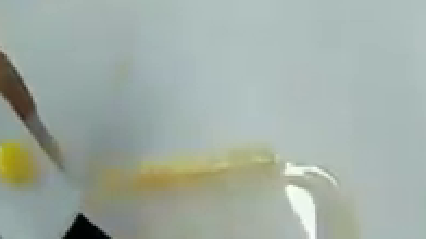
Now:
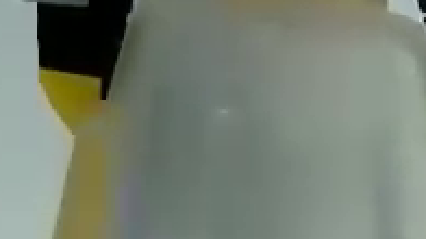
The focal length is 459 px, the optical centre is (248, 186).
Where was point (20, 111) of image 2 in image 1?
hidden
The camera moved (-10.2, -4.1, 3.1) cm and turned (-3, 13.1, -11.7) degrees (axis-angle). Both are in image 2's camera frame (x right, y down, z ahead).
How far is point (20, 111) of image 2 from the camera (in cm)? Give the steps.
Same point in image 1: hidden, so can't triangulate
Depth by eye ≈ 20.3 cm
